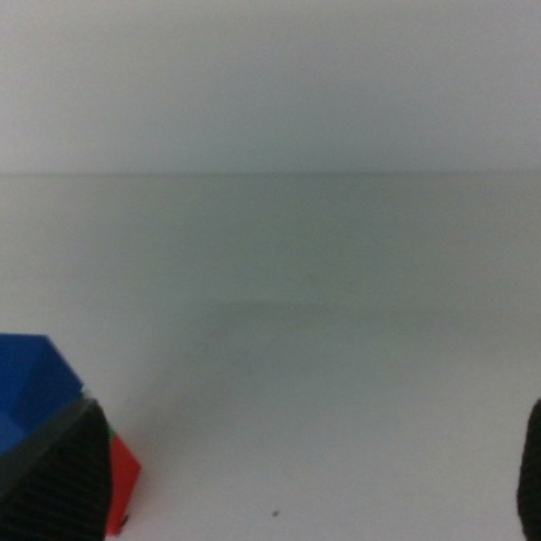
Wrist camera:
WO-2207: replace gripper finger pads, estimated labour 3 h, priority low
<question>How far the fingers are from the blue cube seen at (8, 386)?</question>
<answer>281 millimeters.</answer>
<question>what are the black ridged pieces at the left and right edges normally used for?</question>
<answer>They're gripper fingers, normally used to grasp and hold objects.</answer>
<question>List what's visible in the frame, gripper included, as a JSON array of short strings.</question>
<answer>["faceted object with blue and red parts", "black ridged gripper fingers", "pale flat surface", "small dark speck"]</answer>
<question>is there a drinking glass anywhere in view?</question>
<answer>No, no drinking glass.</answer>
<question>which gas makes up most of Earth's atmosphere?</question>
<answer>Nitrogen makes up most of Earth's atmosphere, at about 78%.</answer>
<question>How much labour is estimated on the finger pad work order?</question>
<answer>The estimated labour is 3 h.</answer>
